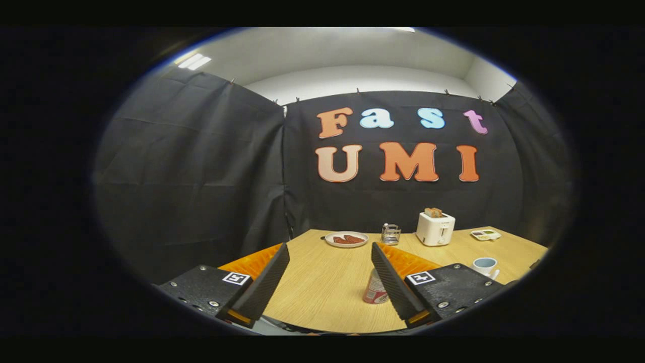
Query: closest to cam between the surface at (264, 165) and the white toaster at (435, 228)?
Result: the white toaster at (435, 228)
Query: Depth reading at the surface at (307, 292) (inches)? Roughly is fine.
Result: approximately 14in
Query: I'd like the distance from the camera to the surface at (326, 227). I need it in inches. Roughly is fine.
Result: approximately 39in
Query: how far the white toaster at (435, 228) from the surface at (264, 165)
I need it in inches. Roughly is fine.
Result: approximately 41in
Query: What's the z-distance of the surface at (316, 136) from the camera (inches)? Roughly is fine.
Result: approximately 41in
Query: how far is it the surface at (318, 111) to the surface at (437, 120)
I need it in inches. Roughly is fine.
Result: approximately 31in
